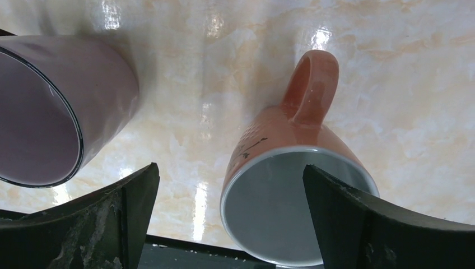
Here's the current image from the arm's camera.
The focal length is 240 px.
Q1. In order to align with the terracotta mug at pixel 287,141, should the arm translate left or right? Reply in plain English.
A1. Right, as far as I can tell.

